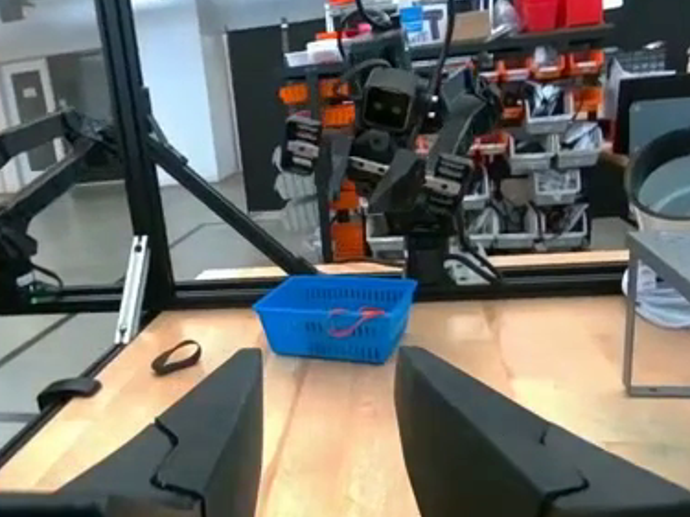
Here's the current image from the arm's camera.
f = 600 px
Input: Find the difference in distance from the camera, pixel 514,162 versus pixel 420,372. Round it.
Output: 222 centimetres, approximately.
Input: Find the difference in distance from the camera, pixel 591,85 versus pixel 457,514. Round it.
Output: 220 centimetres, approximately.
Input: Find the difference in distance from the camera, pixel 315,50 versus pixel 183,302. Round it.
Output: 179 centimetres, approximately.
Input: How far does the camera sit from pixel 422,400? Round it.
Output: Roughly 9 centimetres from the viewpoint.
